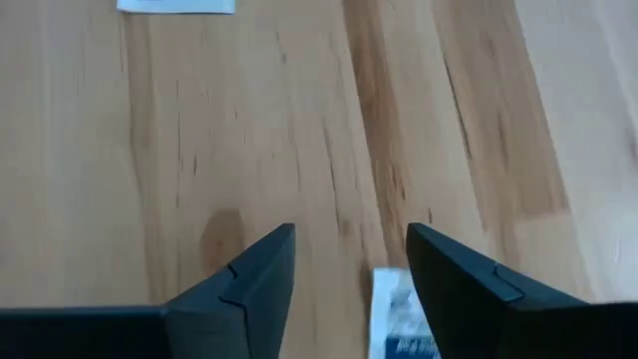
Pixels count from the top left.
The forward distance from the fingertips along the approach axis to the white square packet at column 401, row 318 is 9 millimeters.
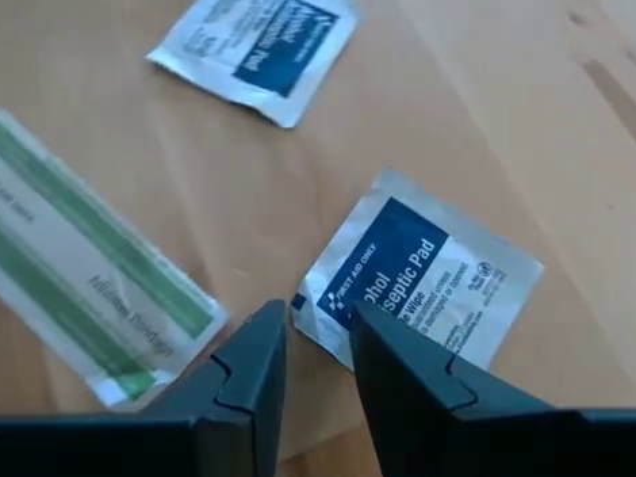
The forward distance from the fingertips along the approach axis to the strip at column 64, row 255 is 11 millimeters.
